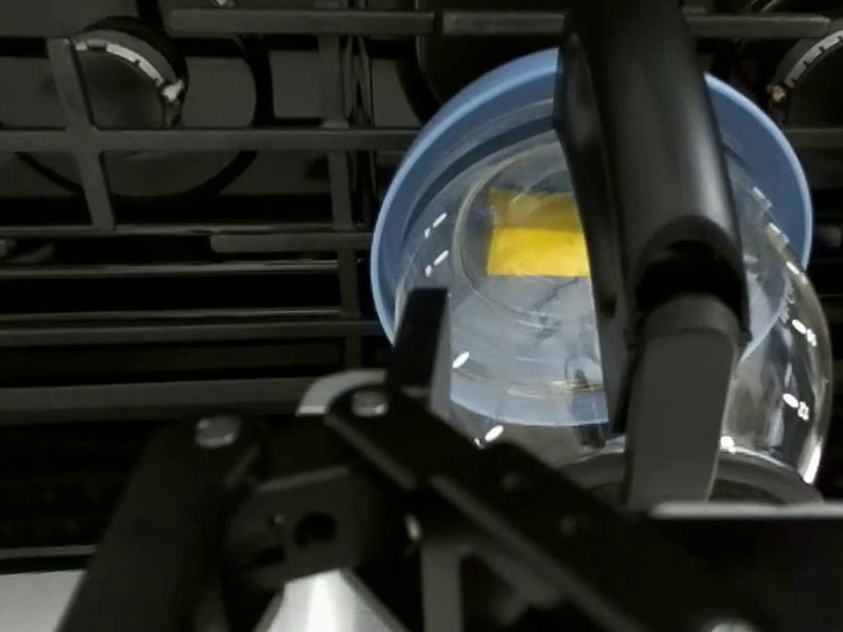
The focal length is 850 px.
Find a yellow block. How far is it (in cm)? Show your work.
Pixel: (539, 250)
Edges: (538, 275), (539, 194)
Span in the image = √((539 - 538)² + (275 - 194)²) = 81 px
Actual span ≈ 3.5 cm
Distance from the camera = focal length × actual span / span in the image = 850 × 3.5 / 81 = 36.7 cm
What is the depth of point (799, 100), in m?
0.417
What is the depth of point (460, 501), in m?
0.088
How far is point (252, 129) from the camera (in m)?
0.360
